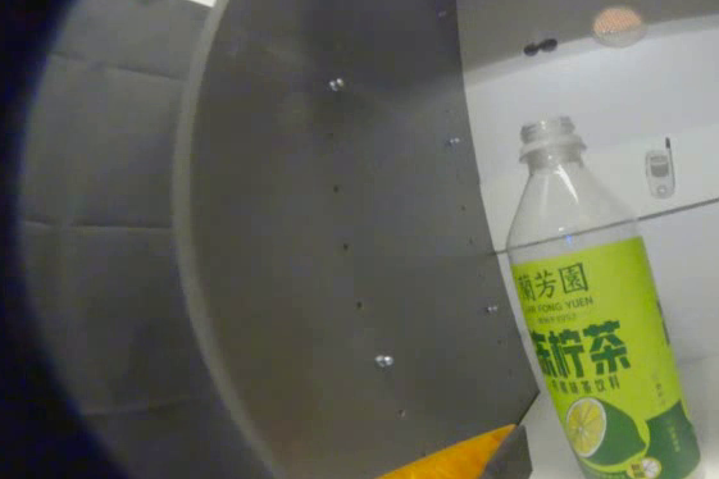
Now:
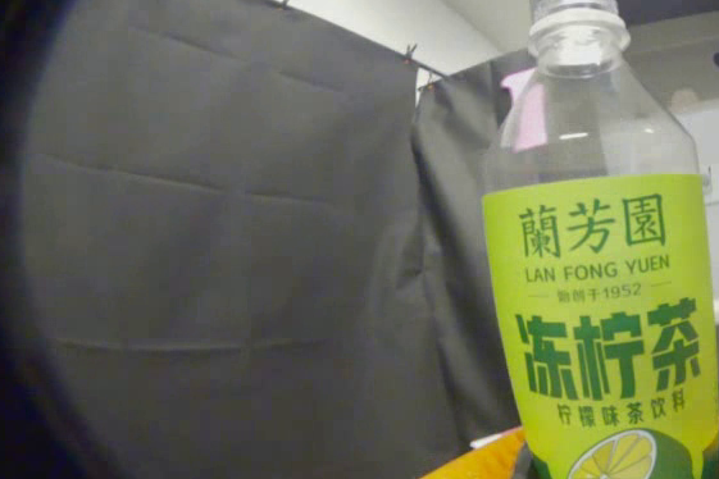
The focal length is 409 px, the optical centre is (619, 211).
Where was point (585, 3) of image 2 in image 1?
moved
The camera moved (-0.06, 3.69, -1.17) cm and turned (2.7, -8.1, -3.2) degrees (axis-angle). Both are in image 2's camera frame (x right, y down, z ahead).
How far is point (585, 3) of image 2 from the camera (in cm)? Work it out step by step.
In image 1: it moved, so can't triangulate
Depth: about 11.4 cm
